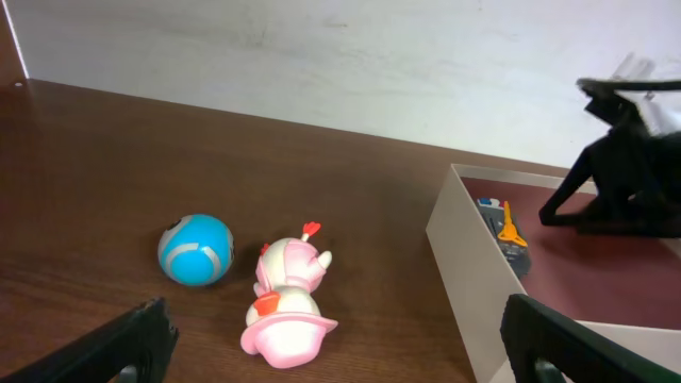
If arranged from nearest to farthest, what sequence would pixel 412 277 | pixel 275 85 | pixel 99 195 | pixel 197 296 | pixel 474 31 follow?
pixel 197 296 < pixel 412 277 < pixel 99 195 < pixel 474 31 < pixel 275 85

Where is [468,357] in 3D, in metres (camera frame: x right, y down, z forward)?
(0.104, 0.136, 0.281)

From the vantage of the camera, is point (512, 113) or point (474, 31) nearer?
point (474, 31)

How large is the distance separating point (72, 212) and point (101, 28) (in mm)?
372

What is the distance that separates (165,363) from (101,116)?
0.564 metres

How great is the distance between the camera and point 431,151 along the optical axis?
608mm

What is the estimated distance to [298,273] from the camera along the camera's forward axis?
269mm

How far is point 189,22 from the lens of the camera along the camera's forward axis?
0.544 metres

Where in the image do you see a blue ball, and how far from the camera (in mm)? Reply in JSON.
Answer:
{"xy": [196, 248], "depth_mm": 264}

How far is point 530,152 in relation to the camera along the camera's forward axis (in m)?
0.636

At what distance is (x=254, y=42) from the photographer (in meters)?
0.555

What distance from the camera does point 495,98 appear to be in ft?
1.924

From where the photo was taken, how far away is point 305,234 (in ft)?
1.032

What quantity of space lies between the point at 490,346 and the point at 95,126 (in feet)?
1.864

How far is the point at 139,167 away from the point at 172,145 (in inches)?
2.70

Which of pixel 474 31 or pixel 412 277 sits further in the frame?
pixel 474 31

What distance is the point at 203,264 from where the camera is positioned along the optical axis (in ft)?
0.873

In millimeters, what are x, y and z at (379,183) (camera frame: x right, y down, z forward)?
(53, -13, 490)
